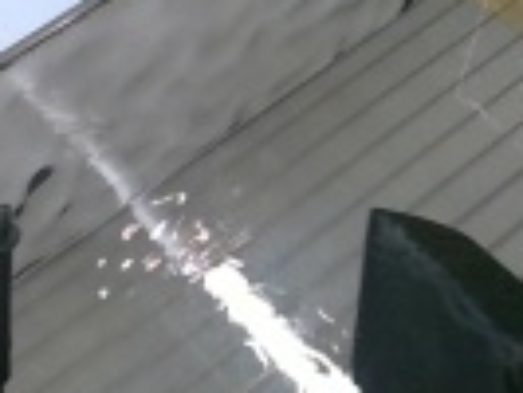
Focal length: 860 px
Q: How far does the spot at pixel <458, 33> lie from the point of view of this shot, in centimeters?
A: Maybe 26.0 cm.
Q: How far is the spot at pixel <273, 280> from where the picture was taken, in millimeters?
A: Around 218 mm.
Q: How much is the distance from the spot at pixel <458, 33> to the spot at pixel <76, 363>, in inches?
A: Around 5.7 in, point to point.
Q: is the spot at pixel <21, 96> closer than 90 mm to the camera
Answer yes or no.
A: No.
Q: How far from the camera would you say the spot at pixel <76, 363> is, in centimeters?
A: Depth: 20.6 cm.
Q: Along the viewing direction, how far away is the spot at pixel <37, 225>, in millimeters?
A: Its depth is about 207 mm.
